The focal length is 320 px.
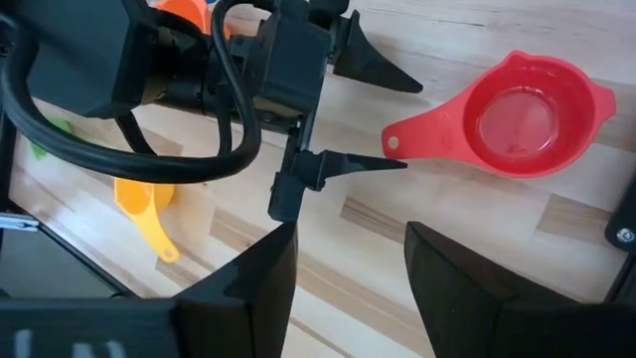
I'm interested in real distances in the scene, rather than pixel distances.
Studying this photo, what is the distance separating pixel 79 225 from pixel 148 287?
176 millimetres

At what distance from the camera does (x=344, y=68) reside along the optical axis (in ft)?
0.81

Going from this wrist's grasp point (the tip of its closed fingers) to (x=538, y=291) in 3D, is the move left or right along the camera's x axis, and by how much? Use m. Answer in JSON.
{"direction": "right", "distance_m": 0.031}

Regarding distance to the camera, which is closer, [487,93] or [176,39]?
[176,39]

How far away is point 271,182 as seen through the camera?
0.35 m

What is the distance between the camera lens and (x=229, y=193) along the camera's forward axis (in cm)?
37.8

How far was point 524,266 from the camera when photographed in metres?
0.25

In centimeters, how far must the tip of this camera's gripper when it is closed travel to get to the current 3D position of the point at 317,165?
11.9

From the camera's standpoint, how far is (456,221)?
269mm

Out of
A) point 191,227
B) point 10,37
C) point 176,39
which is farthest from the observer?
point 191,227

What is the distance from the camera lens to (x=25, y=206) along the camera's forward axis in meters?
0.58

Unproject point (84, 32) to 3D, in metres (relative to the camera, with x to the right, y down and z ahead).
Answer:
(-0.105, -0.066, 0.141)

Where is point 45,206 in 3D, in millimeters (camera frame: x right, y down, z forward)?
(-479, 42, 550)

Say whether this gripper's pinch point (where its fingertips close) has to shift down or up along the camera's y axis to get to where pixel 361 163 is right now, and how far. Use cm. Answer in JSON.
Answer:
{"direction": "up", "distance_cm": 3.2}

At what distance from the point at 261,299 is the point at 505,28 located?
28.2 cm

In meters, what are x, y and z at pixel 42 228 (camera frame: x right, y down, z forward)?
(-0.491, 0.081, 0.558)

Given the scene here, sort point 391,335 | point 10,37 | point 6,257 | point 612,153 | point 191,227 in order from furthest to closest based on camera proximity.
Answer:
point 6,257 → point 191,227 → point 391,335 → point 612,153 → point 10,37

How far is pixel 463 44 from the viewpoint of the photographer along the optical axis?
26.4 cm

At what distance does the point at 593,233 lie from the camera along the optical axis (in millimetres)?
227

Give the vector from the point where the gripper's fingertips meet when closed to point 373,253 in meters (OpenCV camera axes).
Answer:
(0.037, 0.048, 0.193)

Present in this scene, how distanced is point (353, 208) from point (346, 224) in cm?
1.7

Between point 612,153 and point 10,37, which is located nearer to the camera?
point 10,37

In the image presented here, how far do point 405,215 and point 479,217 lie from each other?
0.06 metres

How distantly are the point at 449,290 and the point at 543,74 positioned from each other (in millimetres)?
200

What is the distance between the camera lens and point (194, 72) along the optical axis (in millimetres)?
205

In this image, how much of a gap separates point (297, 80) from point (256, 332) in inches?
5.76

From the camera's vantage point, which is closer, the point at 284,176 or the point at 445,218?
the point at 284,176
